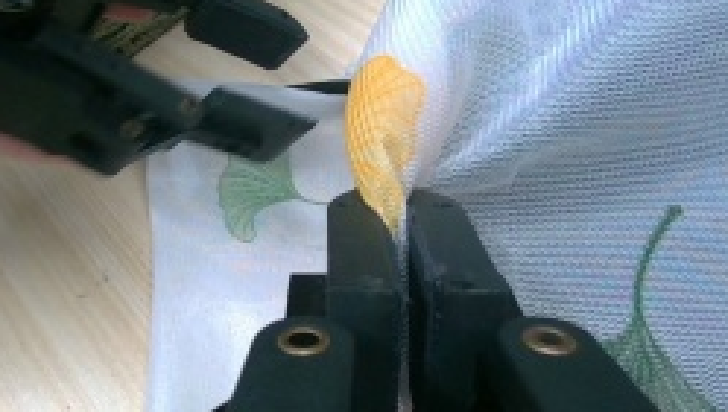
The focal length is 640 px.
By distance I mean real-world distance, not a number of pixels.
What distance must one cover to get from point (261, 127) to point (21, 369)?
0.437 feet

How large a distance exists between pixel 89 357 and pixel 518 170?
0.558ft

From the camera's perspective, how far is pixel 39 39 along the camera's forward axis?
15.8 centimetres

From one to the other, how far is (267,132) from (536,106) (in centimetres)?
9.0

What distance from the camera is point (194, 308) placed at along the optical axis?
23.4 cm

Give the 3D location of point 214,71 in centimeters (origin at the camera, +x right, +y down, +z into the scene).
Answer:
(-7.0, -6.3, 29.2)

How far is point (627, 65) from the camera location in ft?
0.576

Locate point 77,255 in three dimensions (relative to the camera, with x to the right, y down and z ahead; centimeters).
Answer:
(-11.9, 2.1, 25.7)

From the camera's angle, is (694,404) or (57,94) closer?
(57,94)

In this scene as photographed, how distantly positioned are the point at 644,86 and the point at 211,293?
6.32 inches

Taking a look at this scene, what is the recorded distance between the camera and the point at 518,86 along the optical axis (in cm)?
17.1

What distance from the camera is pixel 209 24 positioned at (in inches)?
8.57

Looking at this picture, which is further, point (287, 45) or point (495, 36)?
point (287, 45)

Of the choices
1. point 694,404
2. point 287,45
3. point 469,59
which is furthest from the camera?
point 287,45

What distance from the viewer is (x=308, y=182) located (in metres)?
0.251

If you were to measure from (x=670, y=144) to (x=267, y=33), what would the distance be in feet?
0.458

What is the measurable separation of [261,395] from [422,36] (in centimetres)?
9.7

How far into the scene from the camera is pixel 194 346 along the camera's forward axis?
22.6cm

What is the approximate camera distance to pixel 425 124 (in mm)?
133

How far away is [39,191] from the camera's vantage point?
0.275 metres

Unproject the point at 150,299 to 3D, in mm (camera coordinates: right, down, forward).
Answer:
(-83, 36, 243)

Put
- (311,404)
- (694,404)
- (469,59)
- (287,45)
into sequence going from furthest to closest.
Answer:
(287,45)
(694,404)
(469,59)
(311,404)
